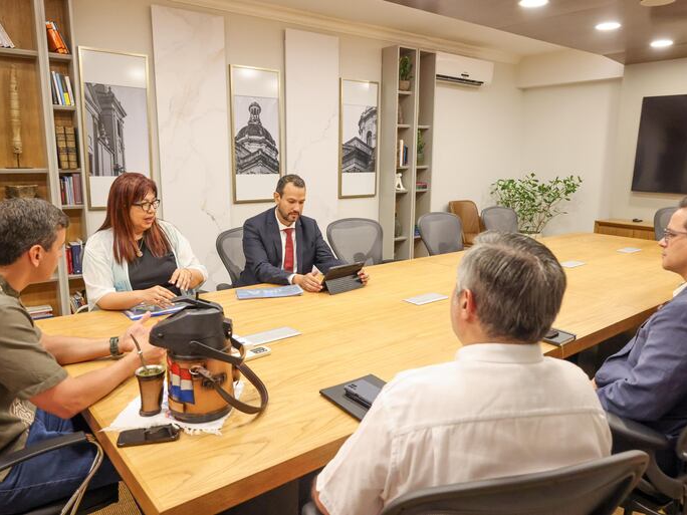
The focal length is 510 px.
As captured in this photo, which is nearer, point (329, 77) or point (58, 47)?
point (58, 47)

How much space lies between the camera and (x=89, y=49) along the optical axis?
3.94 meters

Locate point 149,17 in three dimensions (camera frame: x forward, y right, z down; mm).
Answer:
(4233, -1606, -1985)

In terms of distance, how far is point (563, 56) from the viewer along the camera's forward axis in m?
6.41

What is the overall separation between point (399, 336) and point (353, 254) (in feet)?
5.87

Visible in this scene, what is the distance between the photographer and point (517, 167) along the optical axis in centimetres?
732

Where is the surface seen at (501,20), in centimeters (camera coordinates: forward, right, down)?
(401, 126, -188)

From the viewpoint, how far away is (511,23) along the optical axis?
4.09 m

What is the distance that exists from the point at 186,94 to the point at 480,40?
3590mm

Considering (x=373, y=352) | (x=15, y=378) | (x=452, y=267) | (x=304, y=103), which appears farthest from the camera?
(x=304, y=103)

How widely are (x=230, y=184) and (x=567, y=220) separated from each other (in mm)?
4564

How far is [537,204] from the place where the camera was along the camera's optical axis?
6.70 metres

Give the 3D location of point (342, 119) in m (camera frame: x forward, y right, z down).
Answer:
(5.40, 0.00, -1.46)

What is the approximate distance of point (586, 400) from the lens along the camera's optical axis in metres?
0.89

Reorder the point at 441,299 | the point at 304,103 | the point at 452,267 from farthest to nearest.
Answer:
1. the point at 304,103
2. the point at 452,267
3. the point at 441,299

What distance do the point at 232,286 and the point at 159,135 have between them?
1.96 m

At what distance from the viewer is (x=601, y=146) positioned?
635 cm

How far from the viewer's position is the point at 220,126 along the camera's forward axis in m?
4.65

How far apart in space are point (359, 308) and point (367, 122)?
3779mm

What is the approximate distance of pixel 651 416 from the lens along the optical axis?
147 centimetres

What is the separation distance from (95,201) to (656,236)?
5.01 metres

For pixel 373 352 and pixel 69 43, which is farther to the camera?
pixel 69 43

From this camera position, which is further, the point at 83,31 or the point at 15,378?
the point at 83,31
